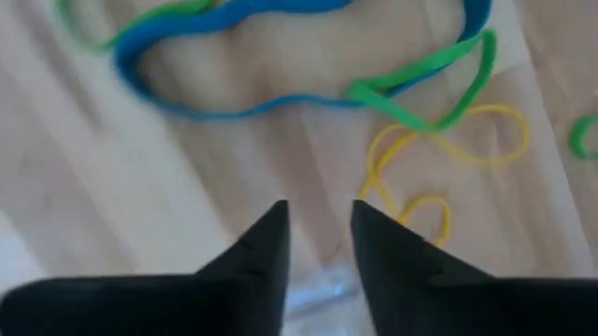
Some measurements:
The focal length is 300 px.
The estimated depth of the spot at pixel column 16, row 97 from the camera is 13.7 cm.
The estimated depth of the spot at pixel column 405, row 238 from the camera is 7.5 cm.
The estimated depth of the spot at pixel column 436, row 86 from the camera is 14.3 cm.
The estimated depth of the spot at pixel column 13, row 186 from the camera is 14.5 cm.
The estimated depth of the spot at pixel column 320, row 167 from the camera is 14.9 cm.
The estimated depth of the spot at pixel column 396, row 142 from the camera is 14.7 cm.
